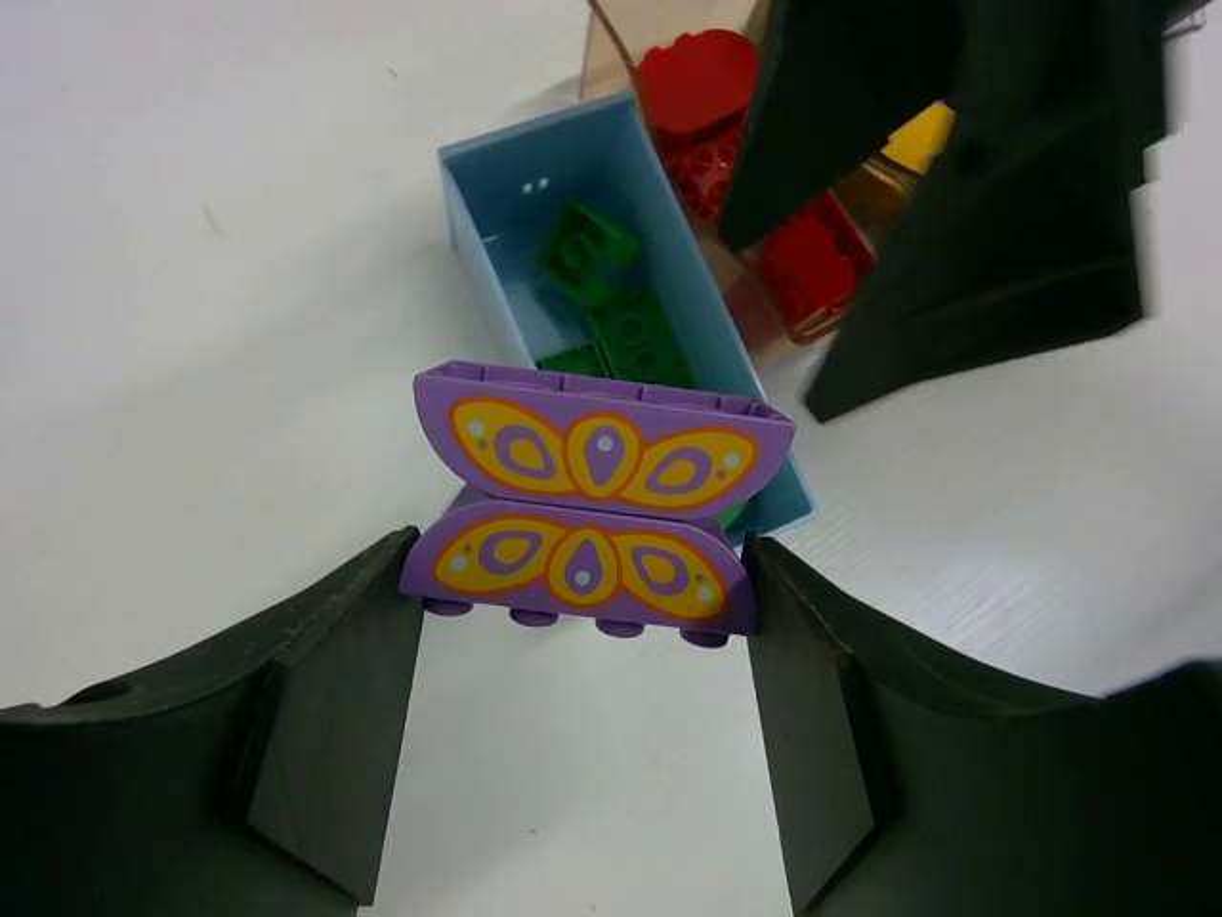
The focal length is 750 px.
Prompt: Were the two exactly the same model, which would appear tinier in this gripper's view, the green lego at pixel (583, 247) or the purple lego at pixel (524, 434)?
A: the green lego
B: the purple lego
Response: A: the green lego

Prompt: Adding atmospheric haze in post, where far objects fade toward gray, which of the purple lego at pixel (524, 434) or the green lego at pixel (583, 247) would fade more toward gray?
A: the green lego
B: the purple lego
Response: A: the green lego

